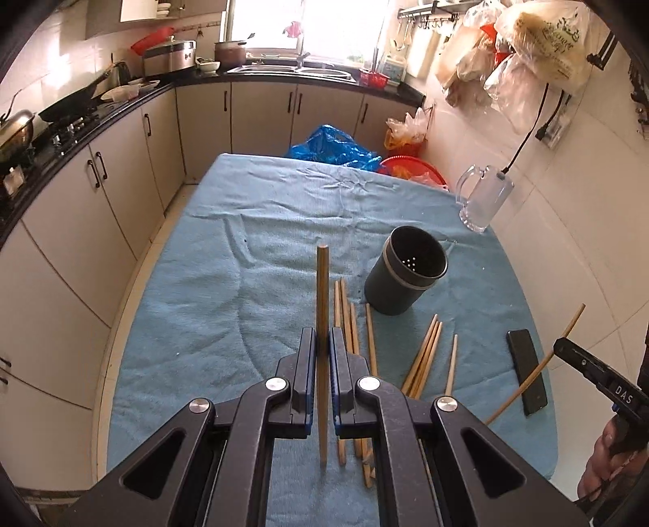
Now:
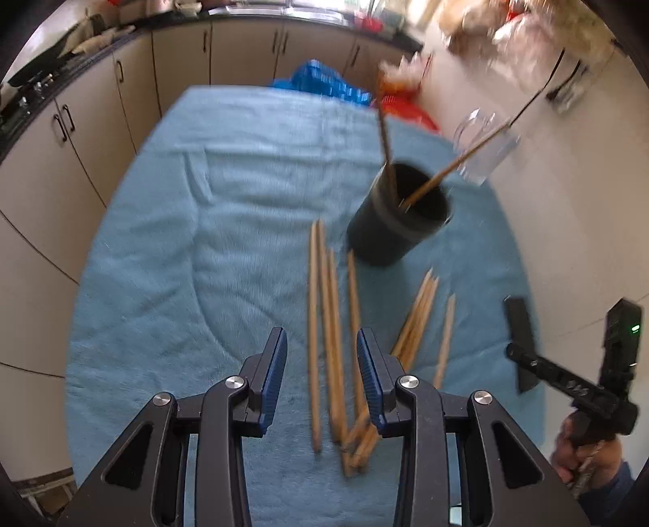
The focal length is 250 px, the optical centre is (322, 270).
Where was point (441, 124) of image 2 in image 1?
[447, 176]
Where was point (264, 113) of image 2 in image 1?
[289, 182]
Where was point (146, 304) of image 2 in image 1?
[198, 343]
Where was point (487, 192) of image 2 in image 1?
[490, 237]
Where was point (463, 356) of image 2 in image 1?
[469, 386]
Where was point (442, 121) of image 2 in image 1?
[448, 172]
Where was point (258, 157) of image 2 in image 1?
[288, 224]
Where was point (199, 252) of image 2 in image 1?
[243, 304]
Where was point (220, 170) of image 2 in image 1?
[256, 235]
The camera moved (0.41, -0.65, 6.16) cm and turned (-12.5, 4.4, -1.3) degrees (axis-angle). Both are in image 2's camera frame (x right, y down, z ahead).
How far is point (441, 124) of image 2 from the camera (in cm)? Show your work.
In image 1: (447, 176)
Lens distortion: too large to triangulate
Estimated depth ≈ 80.9 cm
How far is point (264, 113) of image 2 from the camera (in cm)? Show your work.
In image 1: (289, 182)
Lens distortion: too large to triangulate
Estimated depth ≈ 36.0 cm
